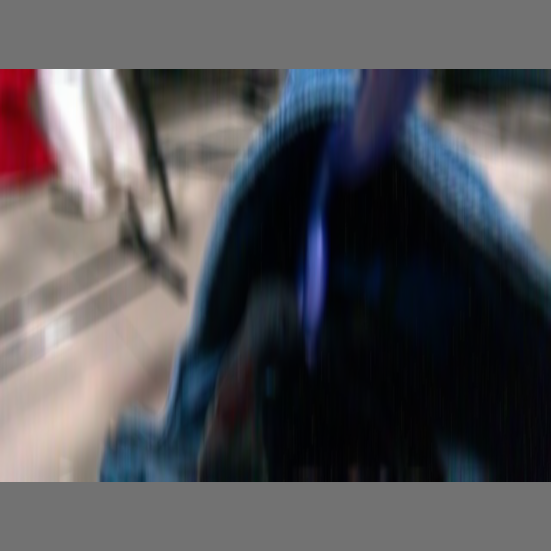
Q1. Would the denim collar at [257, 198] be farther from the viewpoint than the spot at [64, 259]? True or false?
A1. False

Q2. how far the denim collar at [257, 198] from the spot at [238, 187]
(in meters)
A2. 0.005

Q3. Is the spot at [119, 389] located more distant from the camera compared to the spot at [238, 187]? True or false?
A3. True

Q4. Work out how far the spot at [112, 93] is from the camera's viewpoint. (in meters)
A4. 0.660

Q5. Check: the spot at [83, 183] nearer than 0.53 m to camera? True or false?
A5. False

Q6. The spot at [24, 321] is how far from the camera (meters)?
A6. 0.977

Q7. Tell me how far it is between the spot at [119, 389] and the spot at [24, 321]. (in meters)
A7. 0.387

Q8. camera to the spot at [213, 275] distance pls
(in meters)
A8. 0.082

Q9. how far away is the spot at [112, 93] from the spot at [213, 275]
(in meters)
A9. 0.736

